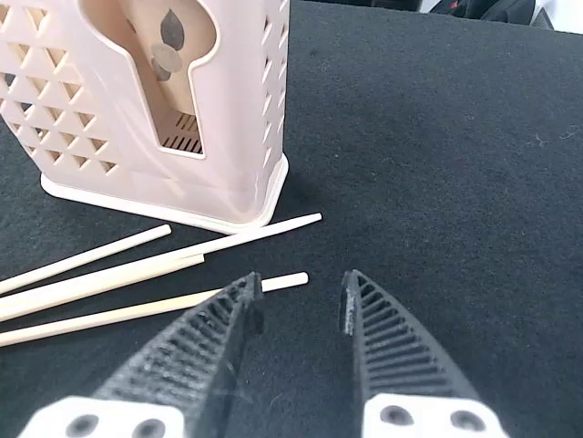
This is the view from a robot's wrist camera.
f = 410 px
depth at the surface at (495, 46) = 319 mm
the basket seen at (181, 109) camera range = 183 mm
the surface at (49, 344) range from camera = 190 mm
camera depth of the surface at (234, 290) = 125 mm
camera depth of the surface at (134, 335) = 192 mm
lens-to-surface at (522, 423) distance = 170 mm
